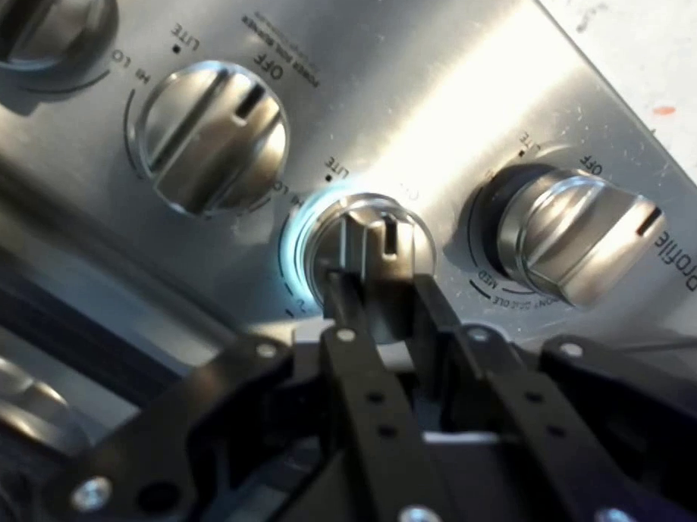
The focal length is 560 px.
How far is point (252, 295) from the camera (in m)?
0.194
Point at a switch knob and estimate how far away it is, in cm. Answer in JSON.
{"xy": [213, 134], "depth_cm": 13.7}
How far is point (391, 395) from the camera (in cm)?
9.8
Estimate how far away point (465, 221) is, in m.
0.195
